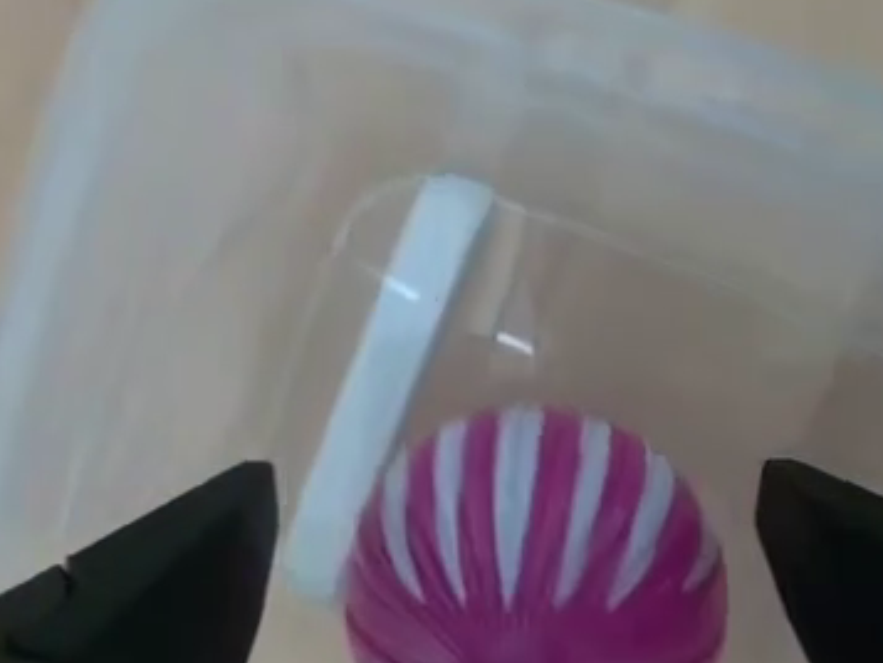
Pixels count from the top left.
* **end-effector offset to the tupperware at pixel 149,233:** Left by 6.7 cm, up by 2.7 cm, forward by 5.2 cm
